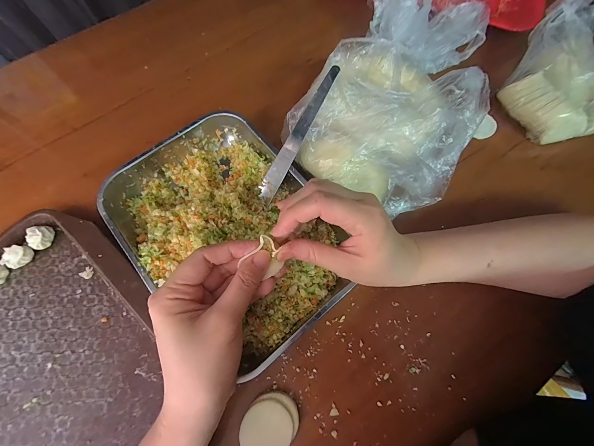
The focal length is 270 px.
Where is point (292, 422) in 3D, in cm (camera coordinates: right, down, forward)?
(-0.4, 18.2, 24.4)

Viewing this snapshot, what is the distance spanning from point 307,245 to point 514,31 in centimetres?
47.3

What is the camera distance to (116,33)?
16.24 inches

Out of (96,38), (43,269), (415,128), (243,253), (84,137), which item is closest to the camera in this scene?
(243,253)

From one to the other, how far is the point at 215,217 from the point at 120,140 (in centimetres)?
21.4

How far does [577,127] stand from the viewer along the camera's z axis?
1.109ft

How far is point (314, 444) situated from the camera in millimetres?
246

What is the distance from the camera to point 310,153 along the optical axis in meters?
0.307

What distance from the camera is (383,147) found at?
292mm

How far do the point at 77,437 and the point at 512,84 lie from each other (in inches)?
24.72

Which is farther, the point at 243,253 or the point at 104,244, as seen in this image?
the point at 104,244

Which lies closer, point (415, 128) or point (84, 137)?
point (415, 128)

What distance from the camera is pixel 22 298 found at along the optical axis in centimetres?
28.7

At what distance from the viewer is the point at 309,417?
253mm

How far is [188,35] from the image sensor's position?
0.420 m

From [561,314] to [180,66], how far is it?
1.878 feet

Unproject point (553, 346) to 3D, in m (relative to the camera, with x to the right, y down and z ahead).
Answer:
(0.269, 0.130, 0.282)

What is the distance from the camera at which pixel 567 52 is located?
32.2 cm

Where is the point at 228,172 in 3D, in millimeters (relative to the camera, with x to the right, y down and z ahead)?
(-86, -63, 335)

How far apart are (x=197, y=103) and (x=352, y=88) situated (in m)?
0.242

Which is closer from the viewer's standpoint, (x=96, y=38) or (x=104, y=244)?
(x=104, y=244)

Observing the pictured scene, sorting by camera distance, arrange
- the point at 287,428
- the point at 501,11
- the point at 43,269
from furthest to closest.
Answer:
1. the point at 501,11
2. the point at 43,269
3. the point at 287,428

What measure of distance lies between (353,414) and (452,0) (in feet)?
1.721
